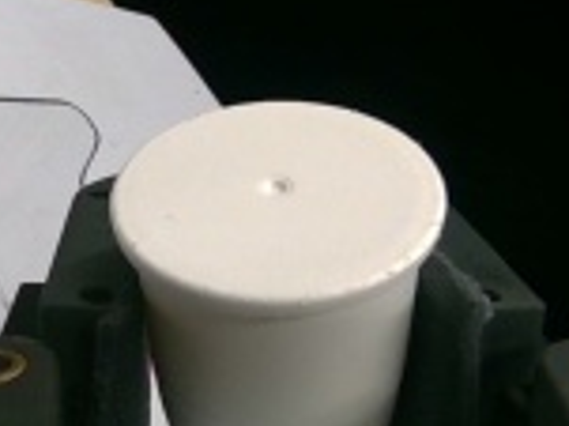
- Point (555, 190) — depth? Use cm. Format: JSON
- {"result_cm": 94.2}
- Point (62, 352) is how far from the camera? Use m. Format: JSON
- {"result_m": 0.080}
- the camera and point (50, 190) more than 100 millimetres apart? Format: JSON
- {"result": true}
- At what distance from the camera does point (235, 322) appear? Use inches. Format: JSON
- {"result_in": 3.1}
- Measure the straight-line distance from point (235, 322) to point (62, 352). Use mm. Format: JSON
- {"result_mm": 18}
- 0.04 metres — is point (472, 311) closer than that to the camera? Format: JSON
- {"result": false}
